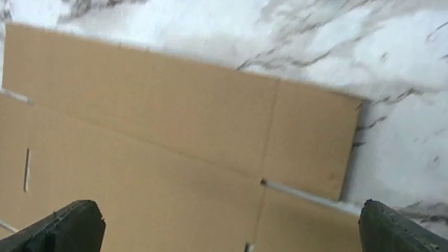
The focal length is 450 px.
Say whether the cardboard @ 151,133 is less than 5 cm from the pincer tips. Answer yes or no.
=> no
